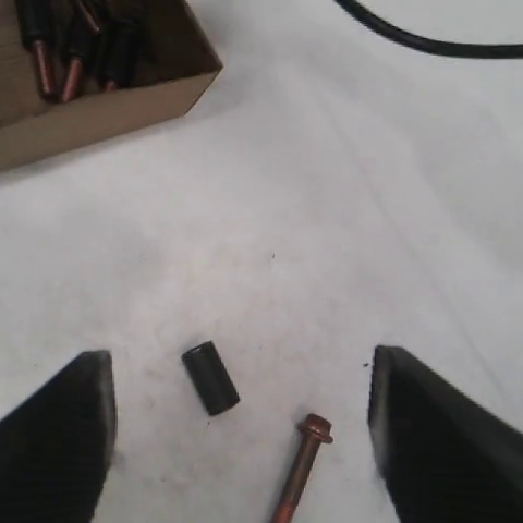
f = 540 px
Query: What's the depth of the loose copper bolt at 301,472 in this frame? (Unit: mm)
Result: Roughly 284 millimetres.
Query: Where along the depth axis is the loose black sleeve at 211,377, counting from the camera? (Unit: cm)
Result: Approximately 27.1 centimetres.
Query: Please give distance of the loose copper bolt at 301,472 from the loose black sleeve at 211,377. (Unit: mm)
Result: Estimated: 71 millimetres.
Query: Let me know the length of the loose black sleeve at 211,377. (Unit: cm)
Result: Probably 3.5 centimetres.
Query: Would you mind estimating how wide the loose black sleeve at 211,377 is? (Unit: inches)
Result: Somewhere near 0.7 inches.
